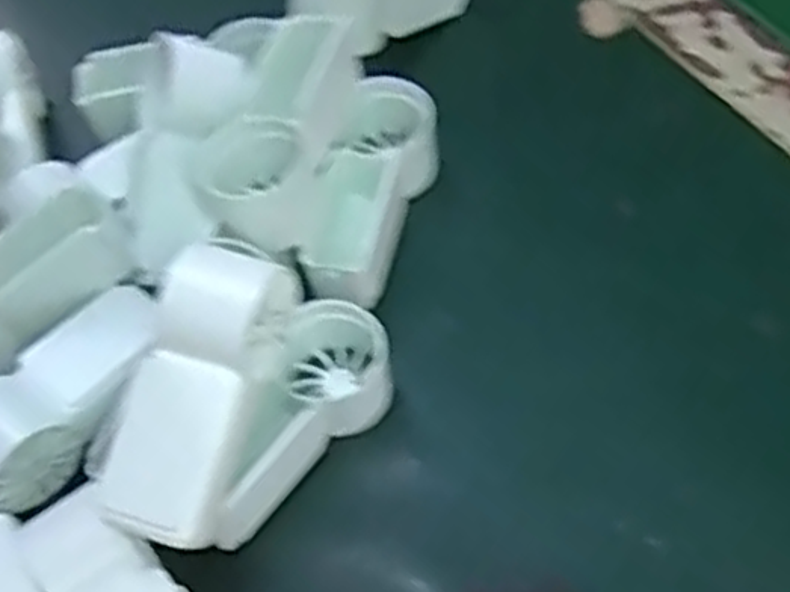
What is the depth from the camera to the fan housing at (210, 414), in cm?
32.6
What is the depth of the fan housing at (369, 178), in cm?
41.9
